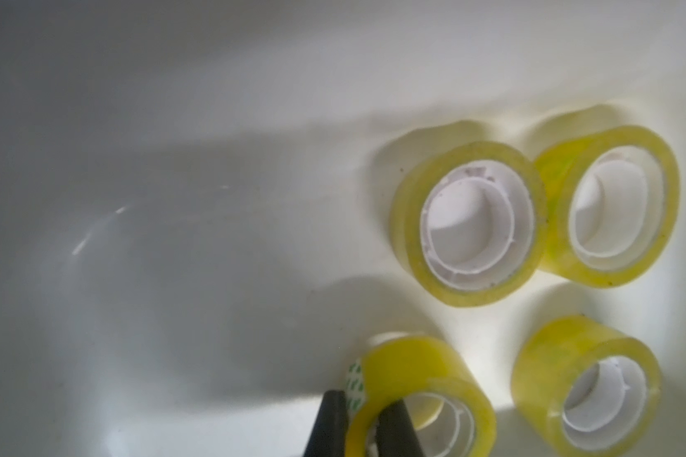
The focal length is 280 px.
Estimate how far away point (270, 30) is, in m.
0.081
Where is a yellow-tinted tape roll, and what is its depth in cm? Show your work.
Location: (611, 403)
Edge pixels: (539, 433), (635, 339)
Apparent size = sqrt((635 - 539)^2 + (433 - 339)^2) = 134 px
Real size: about 4.6 cm
Distance = focal length * real size / apparent size = 280 * 4.6 / 134 = 9.6 cm
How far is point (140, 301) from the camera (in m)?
0.089
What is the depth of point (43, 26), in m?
0.075
